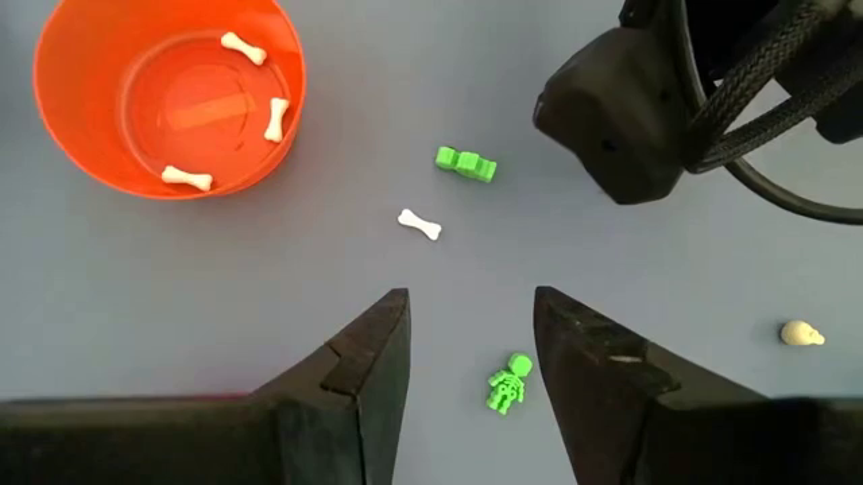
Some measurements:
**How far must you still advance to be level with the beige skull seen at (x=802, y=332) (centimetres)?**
14.0 centimetres

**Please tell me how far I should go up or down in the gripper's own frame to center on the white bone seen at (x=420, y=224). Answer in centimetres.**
down 2.5 centimetres

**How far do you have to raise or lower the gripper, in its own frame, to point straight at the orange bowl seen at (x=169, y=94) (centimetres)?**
up 4.6 centimetres

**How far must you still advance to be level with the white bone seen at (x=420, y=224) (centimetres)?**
14.5 centimetres

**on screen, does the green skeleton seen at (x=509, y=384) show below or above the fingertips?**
below

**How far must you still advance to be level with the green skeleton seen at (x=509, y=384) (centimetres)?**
10.5 centimetres

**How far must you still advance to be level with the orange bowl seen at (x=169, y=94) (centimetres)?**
15.8 centimetres

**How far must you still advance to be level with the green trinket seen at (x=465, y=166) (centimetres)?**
15.2 centimetres

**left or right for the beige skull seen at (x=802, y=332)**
right

